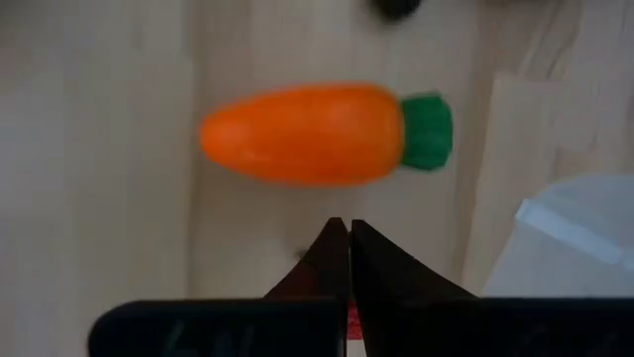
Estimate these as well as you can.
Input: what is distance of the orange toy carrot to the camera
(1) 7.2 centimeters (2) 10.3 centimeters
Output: (2) 10.3 centimeters
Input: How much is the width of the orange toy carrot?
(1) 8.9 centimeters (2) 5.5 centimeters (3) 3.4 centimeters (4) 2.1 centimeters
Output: (3) 3.4 centimeters
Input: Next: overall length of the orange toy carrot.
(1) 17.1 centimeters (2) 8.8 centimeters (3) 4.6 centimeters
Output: (2) 8.8 centimeters
